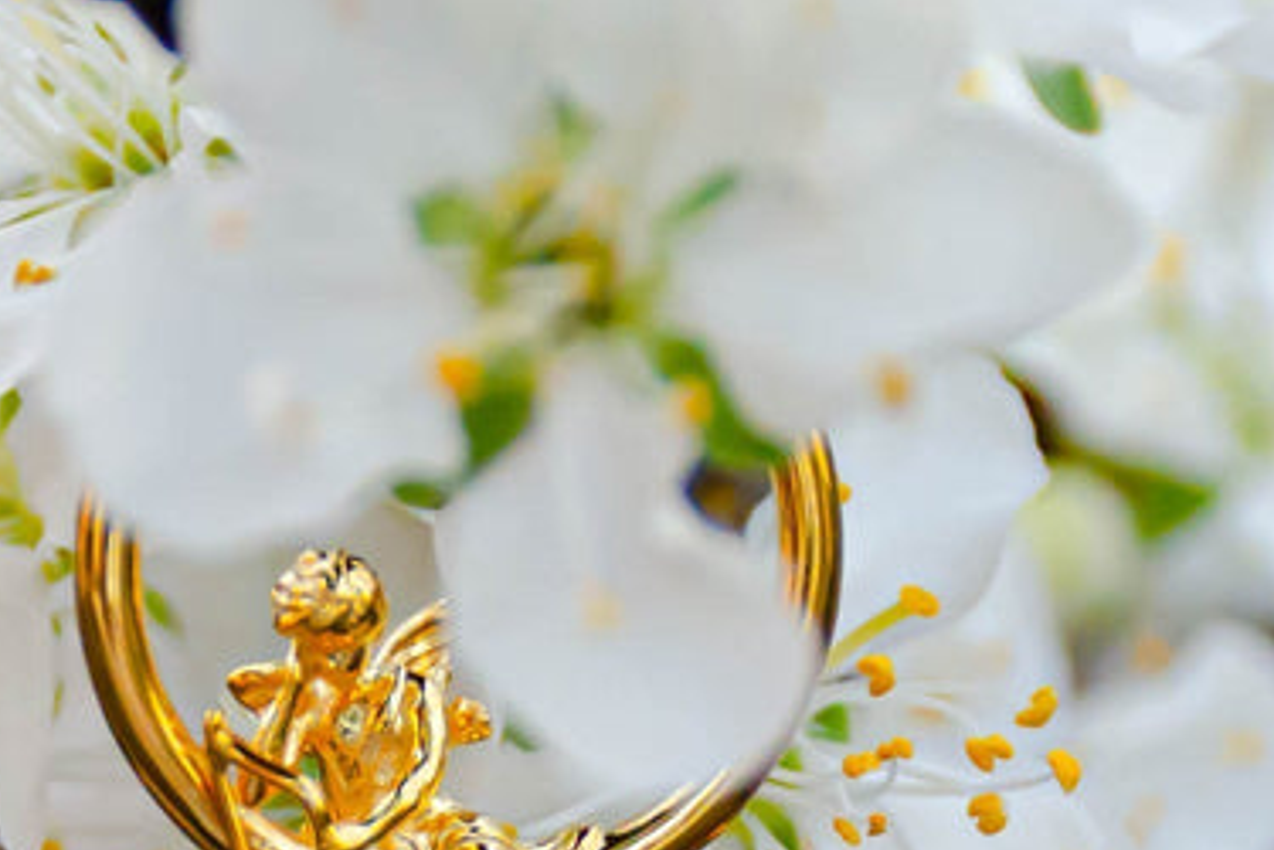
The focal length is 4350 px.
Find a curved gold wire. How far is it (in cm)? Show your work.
Location: (287, 848)
Endpoints: (113, 739), (823, 654)
Size in the image = √((823 - 113)² + (739 - 654)²) = 715 px
Actual size ≈ 2.0 cm
Distance from the camera = focal length · actual size / size in the image = 4350 · 2.0 / 715 = 12.2 cm
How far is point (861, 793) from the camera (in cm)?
13.5
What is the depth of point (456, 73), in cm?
10.9
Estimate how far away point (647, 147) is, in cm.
11.0
